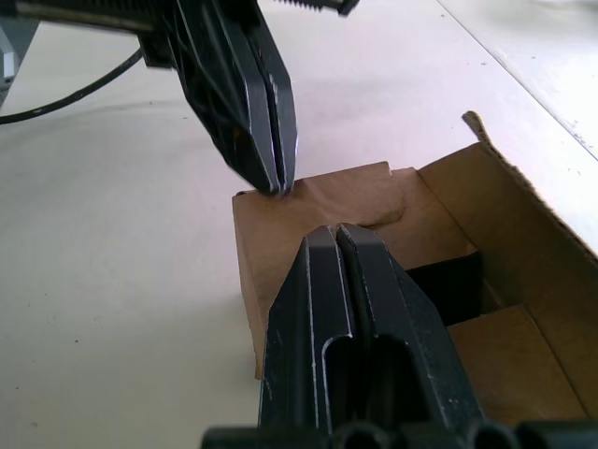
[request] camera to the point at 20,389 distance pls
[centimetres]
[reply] It's roughly 13.3 cm from the lens.
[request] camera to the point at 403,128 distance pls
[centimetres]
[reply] It's roughly 22.8 cm from the lens.
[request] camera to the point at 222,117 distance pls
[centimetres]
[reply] It's roughly 10.6 cm from the lens.
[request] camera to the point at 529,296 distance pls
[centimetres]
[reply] It's roughly 9.3 cm from the lens.
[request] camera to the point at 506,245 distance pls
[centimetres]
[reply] It's roughly 10.1 cm from the lens.
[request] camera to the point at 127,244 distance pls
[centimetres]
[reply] It's roughly 17.3 cm from the lens.
